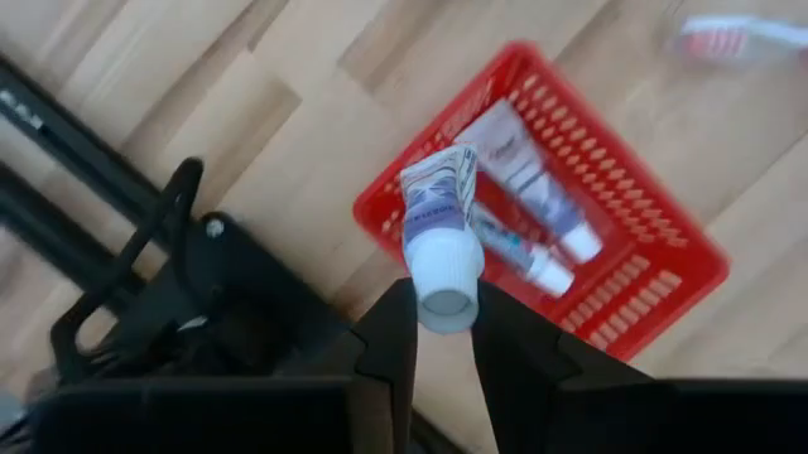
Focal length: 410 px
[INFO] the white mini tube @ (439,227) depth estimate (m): 0.111
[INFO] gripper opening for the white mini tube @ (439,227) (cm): 2.1
